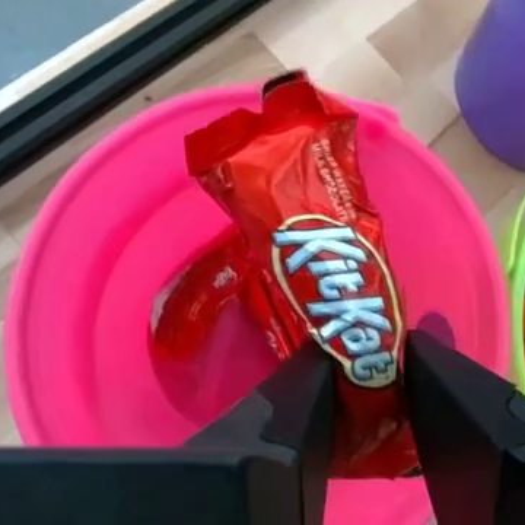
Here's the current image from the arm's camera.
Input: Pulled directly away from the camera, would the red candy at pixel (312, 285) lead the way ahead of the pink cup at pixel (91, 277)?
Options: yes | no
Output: no
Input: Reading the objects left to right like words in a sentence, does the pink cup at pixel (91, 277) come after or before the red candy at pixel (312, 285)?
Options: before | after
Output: before
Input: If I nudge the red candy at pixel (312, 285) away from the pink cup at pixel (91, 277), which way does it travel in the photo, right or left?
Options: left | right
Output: right
